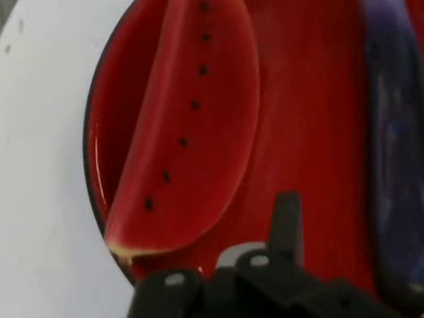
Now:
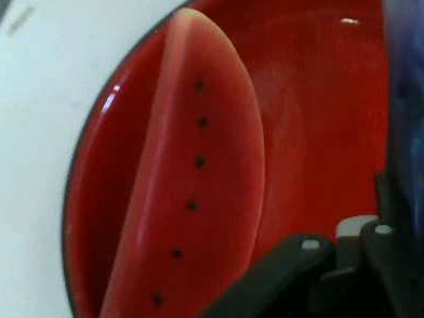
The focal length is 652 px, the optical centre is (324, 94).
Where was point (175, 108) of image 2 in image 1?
[183, 20]
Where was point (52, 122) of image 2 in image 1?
[75, 56]
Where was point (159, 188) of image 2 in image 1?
[169, 84]
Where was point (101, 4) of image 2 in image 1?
out of view
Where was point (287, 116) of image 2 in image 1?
[278, 50]
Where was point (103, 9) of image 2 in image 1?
out of view
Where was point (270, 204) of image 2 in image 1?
[263, 124]
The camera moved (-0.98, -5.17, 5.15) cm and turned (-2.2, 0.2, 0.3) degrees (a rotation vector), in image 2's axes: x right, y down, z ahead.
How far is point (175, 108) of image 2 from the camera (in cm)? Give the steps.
Same point in image 1: (183, 20)
Lens distortion: small
Without the rotation = (183, 20) rotated by (2.2, -0.2, -0.3) degrees = (179, -5)
Shift in y = -5 - 108 = -113 px
Pixels from centre = -5 - 94 = -99 px
Depth = (focal length * move down - pixels from centre * move ahead) / shift = (652 * (-5.17) - (-99) * 5.15) / (-113) = (-3370.84 - (-509.85)) / (-113) = -2860.99 / (-113) = 25.3 cm
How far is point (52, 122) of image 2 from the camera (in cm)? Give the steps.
Same point in image 1: (75, 56)
Lens distortion: small
Without the rotation = (75, 56) rotated by (2.2, -0.2, -0.3) degrees = (71, 32)
Shift in y = 32 - 122 = -90 px
Pixels from centre = 32 - 94 = -62 px
Depth = (focal length * move down - pixels from centre * move ahead) / shift = (652 * (-5.17) - (-62) * 5.15) / (-90) = (-3370.84 - (-319.3)) / (-90) = -3051.54 / (-90) = 33.9 cm
